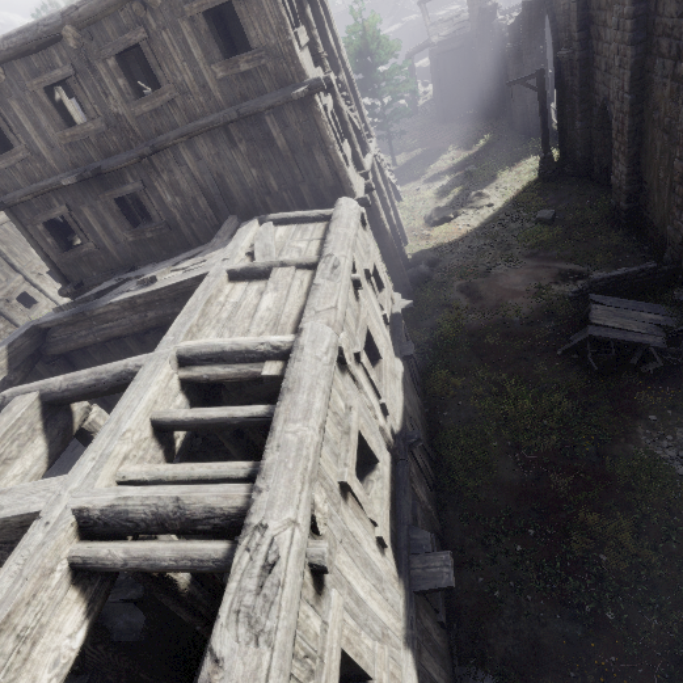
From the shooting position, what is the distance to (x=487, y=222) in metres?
18.1

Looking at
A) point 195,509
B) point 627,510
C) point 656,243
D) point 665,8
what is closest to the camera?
point 195,509

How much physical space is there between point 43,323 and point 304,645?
8.43 metres

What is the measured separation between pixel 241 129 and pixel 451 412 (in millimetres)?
8668

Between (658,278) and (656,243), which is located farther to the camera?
(656,243)

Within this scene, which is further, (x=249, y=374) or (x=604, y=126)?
(x=604, y=126)

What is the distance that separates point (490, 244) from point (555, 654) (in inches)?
539

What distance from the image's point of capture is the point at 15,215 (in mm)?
12069

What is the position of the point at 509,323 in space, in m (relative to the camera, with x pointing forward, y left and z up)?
(12.77, -5.26, 0.60)

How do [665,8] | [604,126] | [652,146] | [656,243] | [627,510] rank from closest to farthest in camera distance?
[627,510] → [665,8] → [652,146] → [656,243] → [604,126]

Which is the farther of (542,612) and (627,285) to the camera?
(627,285)

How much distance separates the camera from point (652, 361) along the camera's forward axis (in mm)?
9948

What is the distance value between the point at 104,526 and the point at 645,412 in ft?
34.2

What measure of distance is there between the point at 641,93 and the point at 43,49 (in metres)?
16.1

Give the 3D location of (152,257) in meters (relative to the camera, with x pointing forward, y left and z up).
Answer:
(12.47, 5.46, 2.49)

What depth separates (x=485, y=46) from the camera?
1027 inches

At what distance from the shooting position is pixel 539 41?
1992cm

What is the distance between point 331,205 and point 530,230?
9.75m

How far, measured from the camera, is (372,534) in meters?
5.12

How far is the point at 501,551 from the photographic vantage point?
7901mm

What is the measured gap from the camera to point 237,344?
227 inches

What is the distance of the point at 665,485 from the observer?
774 centimetres

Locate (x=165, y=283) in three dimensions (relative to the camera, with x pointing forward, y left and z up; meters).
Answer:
(8.07, 3.28, 1.12)
